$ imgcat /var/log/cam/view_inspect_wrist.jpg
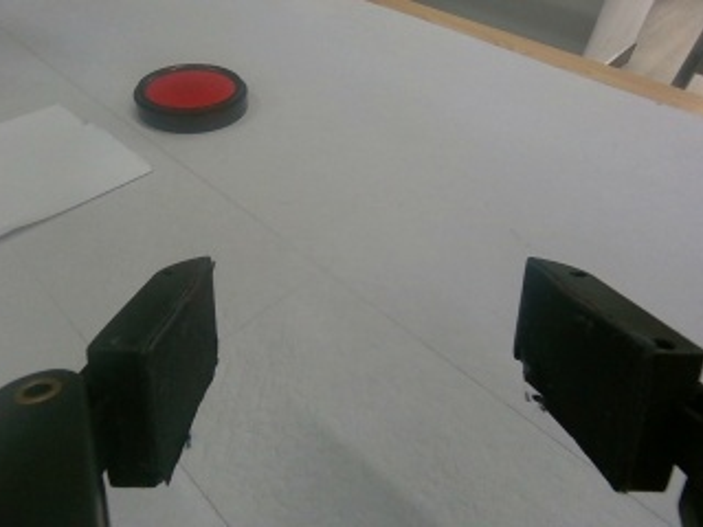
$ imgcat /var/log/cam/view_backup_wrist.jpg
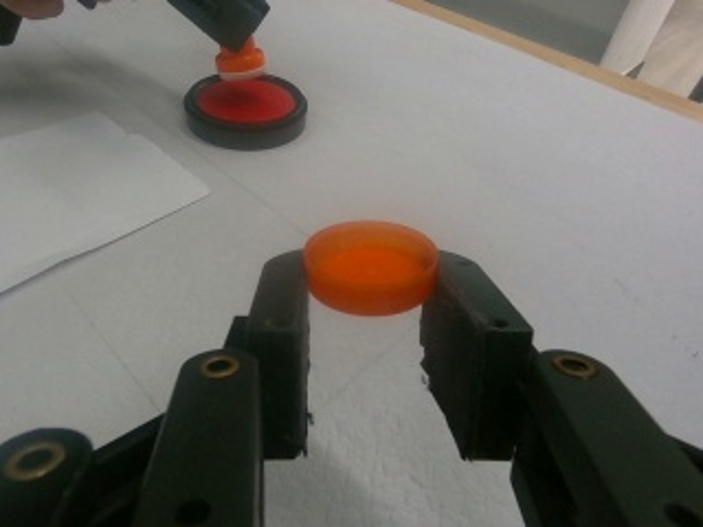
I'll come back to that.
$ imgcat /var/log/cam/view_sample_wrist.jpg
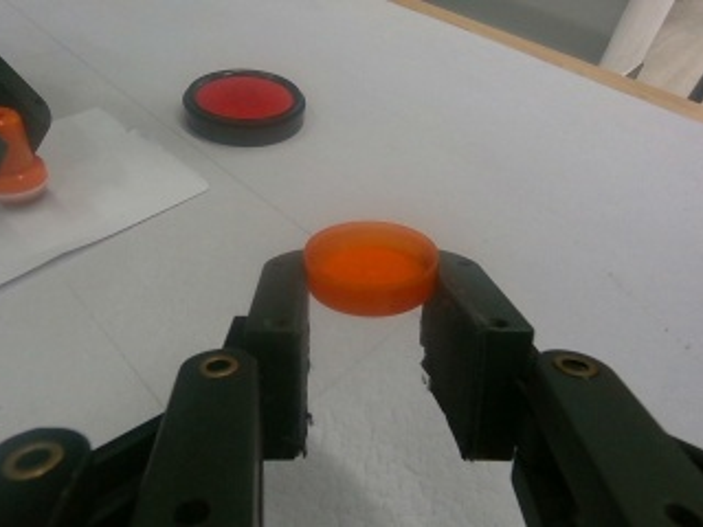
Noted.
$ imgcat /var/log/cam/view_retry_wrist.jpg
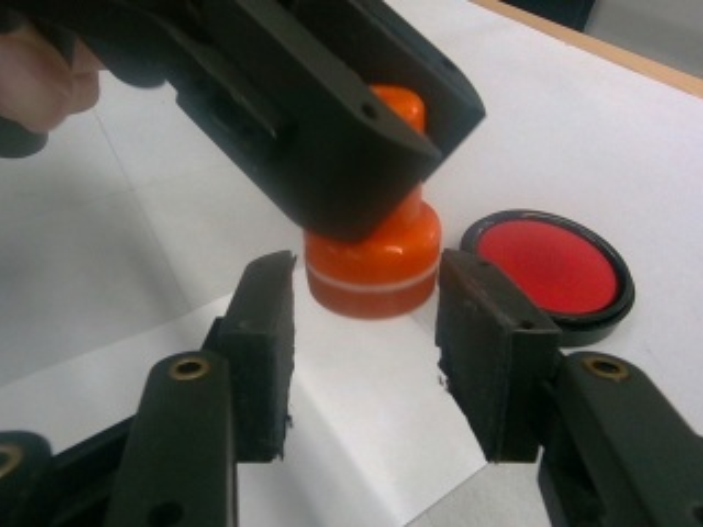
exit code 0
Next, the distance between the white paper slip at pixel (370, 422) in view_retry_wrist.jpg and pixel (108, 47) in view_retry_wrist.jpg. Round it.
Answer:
Roughly 13cm.
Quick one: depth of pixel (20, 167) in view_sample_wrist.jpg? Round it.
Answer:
19cm from the camera.
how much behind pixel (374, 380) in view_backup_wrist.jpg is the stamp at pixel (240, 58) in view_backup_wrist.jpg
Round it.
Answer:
It's 8cm farther away.
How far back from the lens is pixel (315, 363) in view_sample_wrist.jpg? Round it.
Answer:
I'd estimate 16cm.
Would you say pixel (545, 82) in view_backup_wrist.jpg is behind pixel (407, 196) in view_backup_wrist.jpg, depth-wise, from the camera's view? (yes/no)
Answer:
Yes.
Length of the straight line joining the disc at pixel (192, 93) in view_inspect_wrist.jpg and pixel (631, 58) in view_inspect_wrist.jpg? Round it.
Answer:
Around 227cm, point to point.
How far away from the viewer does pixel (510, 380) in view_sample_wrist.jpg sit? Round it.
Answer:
Its depth is about 7cm.
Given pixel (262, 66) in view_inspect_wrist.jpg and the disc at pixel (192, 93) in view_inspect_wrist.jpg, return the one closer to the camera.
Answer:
That would be the disc at pixel (192, 93) in view_inspect_wrist.jpg.
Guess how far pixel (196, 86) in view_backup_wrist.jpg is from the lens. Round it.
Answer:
Roughly 27cm.
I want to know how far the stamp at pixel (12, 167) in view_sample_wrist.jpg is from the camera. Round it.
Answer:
About 18cm.
